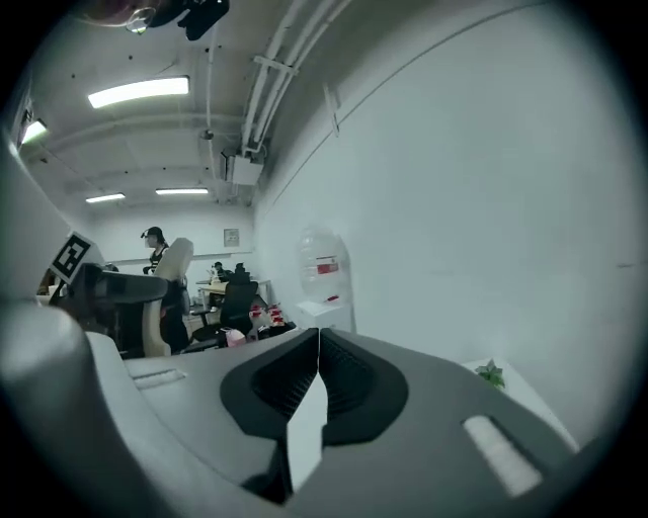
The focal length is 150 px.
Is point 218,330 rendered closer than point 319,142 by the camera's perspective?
No

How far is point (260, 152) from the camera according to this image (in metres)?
2.277

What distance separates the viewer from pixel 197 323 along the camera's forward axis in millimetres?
2529

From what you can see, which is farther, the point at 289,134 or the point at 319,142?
the point at 289,134

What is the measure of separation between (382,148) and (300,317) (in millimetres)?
1133

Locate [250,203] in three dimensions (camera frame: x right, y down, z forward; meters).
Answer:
(-2.264, -1.604, 4.560)

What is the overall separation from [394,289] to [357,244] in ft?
1.113

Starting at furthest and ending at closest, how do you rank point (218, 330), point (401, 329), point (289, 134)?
point (289, 134), point (218, 330), point (401, 329)

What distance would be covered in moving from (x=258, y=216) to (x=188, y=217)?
2218 mm

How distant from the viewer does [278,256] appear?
230.6cm

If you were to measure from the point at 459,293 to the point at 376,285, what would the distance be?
0.413 m

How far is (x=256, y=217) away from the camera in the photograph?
3.957 metres

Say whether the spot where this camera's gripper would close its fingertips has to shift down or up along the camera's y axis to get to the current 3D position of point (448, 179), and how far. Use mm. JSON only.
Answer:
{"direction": "up", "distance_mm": 336}

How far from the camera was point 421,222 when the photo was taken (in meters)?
0.571

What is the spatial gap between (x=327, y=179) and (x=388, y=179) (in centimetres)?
56.0

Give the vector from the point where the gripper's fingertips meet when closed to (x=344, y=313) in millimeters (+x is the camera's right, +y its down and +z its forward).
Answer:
(159, 329, 833)

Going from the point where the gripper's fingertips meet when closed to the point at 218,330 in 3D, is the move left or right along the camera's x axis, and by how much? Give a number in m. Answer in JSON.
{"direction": "left", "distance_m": 1.091}

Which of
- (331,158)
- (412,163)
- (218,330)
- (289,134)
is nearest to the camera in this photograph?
(412,163)

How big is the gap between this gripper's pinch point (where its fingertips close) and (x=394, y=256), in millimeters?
696

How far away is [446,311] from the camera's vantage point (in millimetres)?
492

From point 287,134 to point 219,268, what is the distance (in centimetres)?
328.0

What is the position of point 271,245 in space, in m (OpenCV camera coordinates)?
(-0.878, -0.149, 2.662)

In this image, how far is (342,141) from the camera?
93.0 cm

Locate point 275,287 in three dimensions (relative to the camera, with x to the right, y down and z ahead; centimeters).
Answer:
(-80.3, 60.8, 263.2)

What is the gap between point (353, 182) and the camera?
0.890 metres

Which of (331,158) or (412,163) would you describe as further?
(331,158)

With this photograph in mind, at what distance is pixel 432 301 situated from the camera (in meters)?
0.542
